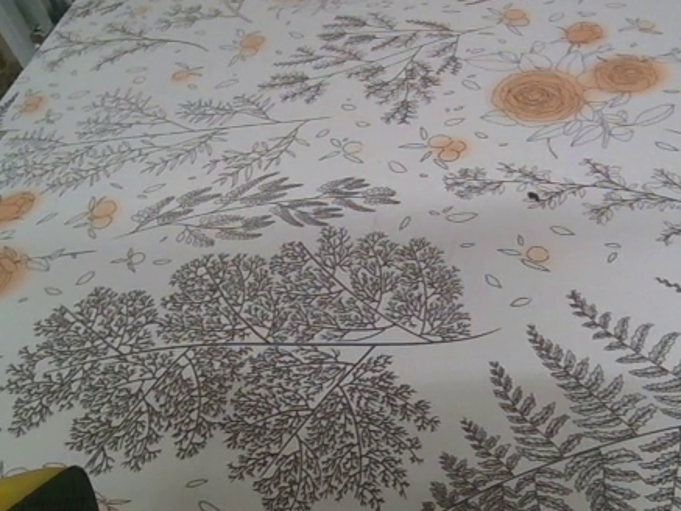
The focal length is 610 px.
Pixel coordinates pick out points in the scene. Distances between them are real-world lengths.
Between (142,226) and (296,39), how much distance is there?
0.143 meters

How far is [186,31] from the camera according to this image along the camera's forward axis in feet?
1.165

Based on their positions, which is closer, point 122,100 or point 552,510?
point 552,510

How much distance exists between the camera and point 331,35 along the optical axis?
32.7 cm

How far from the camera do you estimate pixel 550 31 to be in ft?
0.975

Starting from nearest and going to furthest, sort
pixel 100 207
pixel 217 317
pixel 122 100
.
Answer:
pixel 217 317
pixel 100 207
pixel 122 100

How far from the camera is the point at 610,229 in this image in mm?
209

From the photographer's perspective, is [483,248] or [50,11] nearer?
[483,248]

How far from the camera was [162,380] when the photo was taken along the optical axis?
198mm

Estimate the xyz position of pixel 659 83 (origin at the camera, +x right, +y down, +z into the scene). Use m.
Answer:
(0.139, -0.075, 0.258)

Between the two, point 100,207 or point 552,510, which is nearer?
point 552,510

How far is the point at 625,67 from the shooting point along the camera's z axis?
0.269 m

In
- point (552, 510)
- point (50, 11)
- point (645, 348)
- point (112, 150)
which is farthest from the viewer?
point (50, 11)

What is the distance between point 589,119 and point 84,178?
8.72 inches

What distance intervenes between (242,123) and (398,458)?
0.584ft

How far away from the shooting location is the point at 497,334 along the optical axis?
0.189 meters

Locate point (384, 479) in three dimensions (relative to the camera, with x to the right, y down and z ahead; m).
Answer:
(0.012, 0.062, 0.165)

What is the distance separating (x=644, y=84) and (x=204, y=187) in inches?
7.69

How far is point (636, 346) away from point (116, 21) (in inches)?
13.67

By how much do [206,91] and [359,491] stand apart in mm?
219

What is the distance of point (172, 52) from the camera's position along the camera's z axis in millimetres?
342

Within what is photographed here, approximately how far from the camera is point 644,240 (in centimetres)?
20.4

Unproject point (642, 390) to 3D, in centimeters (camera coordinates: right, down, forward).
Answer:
(8.7, 3.9, 16.8)
